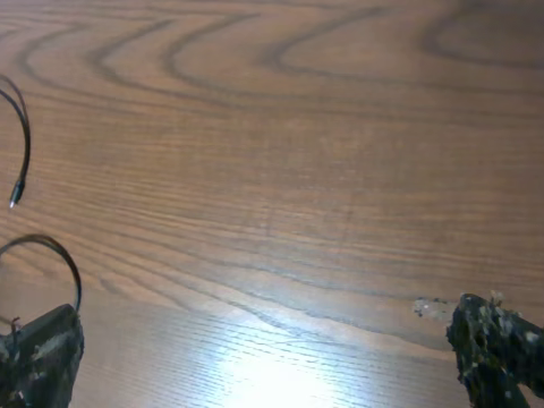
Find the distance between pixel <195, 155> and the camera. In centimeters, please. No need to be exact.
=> 36 centimeters
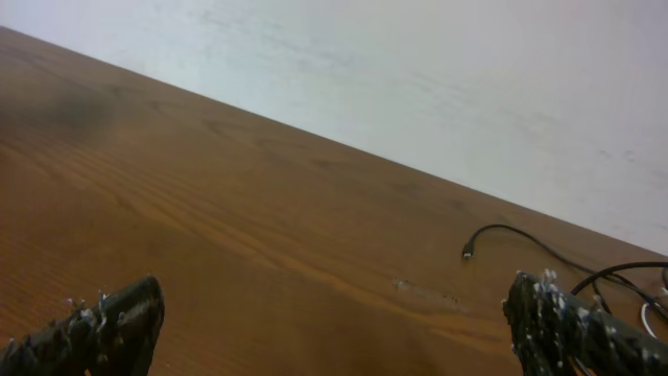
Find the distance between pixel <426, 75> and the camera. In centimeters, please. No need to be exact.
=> 55 centimeters
